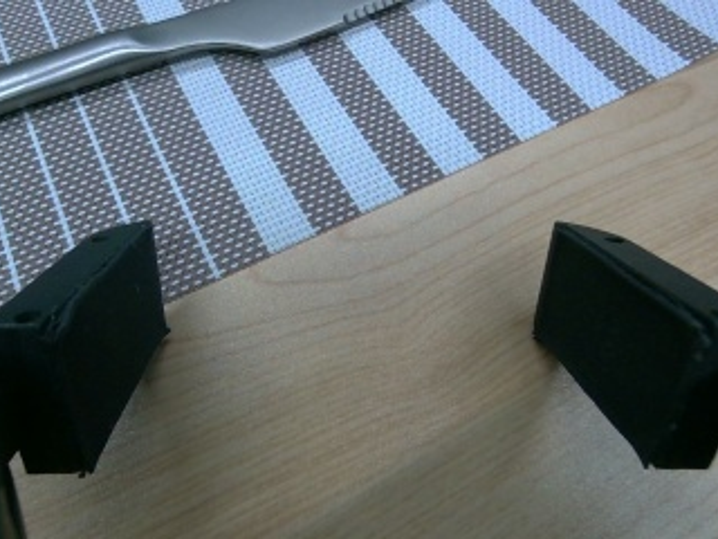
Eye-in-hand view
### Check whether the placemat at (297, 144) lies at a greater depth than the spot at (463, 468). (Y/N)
Y

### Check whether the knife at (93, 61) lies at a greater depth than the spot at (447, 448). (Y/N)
Y

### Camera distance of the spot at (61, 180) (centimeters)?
10.9 cm

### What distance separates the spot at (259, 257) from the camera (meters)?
0.106 m

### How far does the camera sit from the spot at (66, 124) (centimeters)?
11.6 cm

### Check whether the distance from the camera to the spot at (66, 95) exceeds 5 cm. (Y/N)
Y

